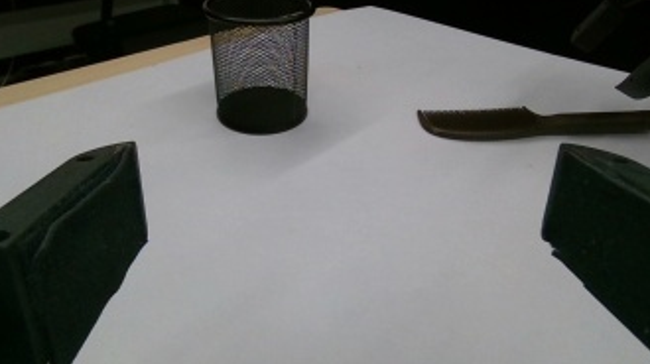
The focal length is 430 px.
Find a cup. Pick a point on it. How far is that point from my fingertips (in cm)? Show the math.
Where the fingertips would meet: pixel (354, 167), depth ≈ 11.2 cm
Cup: pixel (255, 93), depth ≈ 34.6 cm
Forward = object depth - fingertip depth = 34.6 - 11.2 = 23.4 cm
Right of the fingertips ≈ -6.0 cm
Down from the fingertips ≈ -5.5 cm
Distance = √(forward² + right² + down²) = √(23.4² + (-6.0)² + (-5.5)²) = 24.8 cm
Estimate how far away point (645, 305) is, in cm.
7.4
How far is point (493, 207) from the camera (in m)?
0.298
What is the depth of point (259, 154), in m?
0.343
